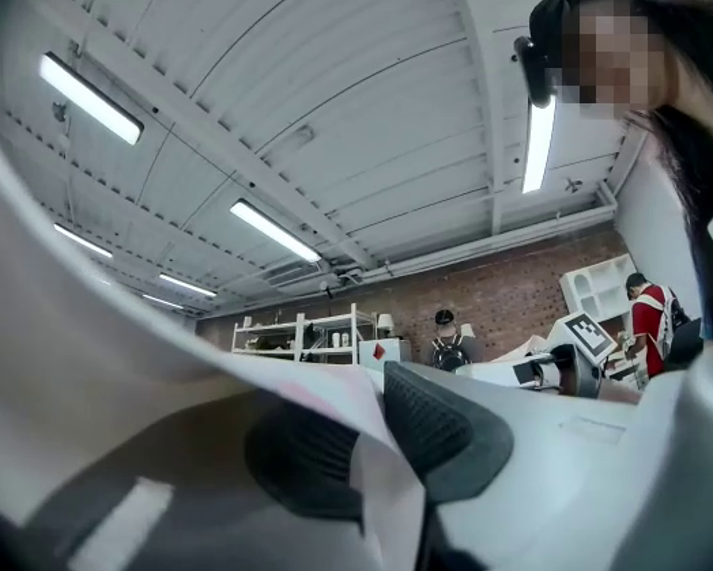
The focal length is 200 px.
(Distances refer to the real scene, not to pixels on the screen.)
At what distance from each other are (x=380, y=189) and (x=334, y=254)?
140.0 cm

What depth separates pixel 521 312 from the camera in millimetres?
2055

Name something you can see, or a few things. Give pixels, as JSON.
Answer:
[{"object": "fabric", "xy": [108, 373]}]

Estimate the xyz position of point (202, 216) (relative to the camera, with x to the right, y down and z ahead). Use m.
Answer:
(-1.980, -0.831, 2.186)

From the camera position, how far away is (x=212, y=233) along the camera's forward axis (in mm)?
2506

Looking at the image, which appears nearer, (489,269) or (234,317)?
(489,269)

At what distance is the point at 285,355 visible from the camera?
3159 millimetres

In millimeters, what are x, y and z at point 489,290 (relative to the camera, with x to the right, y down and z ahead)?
(1706, 88, 2344)

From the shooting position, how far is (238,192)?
1.88 metres

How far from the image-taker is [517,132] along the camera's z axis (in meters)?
1.13

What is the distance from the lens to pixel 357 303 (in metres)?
3.34

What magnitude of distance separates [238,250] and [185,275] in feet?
6.58

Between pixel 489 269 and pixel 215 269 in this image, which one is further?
pixel 215 269

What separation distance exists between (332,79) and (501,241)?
2.39m

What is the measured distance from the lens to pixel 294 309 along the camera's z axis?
4041 millimetres

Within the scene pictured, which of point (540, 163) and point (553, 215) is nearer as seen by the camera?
point (540, 163)

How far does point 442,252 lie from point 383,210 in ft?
3.11

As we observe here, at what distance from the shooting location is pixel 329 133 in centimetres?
134.6
